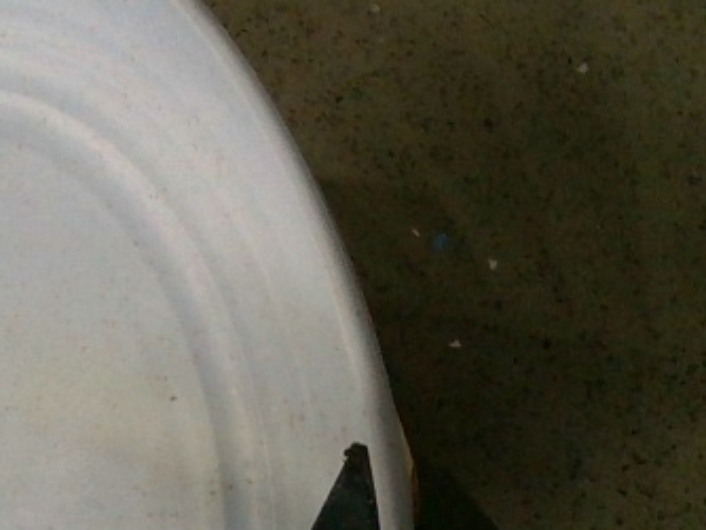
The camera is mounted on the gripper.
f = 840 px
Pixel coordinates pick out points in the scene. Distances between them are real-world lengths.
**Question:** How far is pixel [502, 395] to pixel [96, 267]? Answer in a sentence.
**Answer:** That's roughly 126 mm.

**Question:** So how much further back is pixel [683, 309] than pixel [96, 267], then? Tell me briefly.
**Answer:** by 80 mm

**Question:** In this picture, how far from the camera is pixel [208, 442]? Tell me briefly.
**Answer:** Close to 124 mm.

